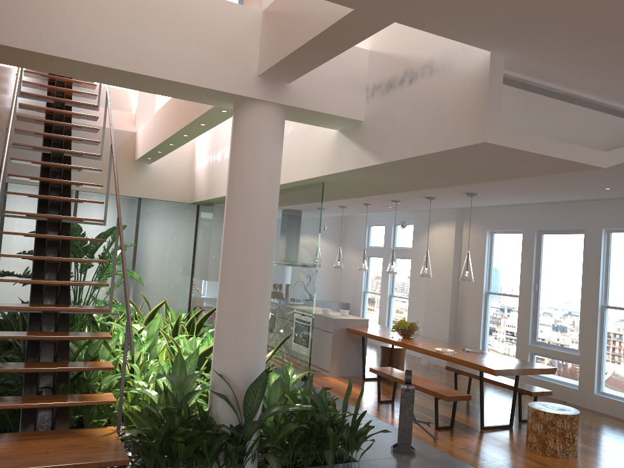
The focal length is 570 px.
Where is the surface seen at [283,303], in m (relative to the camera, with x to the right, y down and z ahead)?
(-0.25, 0.60, 4.92)

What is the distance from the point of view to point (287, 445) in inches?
137

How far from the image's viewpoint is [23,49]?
110 inches

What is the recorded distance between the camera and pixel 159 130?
5.87m

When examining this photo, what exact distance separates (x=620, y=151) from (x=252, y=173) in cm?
209

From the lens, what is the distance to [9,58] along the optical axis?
9.73 ft

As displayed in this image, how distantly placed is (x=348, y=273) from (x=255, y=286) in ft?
31.7

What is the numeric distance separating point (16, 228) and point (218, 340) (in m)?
4.44

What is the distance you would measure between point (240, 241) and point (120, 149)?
4386 millimetres

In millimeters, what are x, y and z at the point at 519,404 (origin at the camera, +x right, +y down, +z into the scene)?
(2329, 1913, 6357)

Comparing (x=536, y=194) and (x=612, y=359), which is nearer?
(x=536, y=194)

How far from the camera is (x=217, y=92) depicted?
130 inches

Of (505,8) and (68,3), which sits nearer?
(505,8)

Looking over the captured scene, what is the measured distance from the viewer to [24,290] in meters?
6.70

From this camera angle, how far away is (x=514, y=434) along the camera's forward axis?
586cm

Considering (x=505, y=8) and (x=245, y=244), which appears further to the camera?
(x=245, y=244)

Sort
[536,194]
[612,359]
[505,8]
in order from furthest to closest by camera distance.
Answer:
[612,359]
[536,194]
[505,8]

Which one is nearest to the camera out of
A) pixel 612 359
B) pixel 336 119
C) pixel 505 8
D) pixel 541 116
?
pixel 505 8

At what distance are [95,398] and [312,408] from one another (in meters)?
1.34

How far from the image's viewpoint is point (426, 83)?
3131mm

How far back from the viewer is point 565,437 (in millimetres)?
5200

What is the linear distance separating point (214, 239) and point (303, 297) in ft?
8.48

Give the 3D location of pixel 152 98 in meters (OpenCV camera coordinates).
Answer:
(-2.08, -1.76, 7.34)
